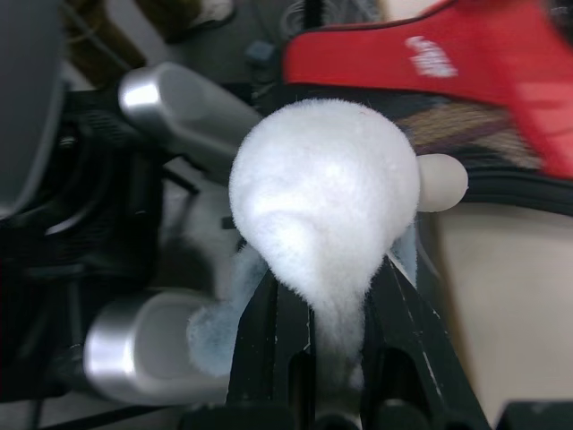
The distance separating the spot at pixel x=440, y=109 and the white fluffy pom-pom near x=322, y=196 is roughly 14.0 centimeters.
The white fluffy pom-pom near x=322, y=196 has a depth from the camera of 6.8 centimeters.
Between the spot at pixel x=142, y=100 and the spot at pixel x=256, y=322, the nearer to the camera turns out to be the spot at pixel x=256, y=322.
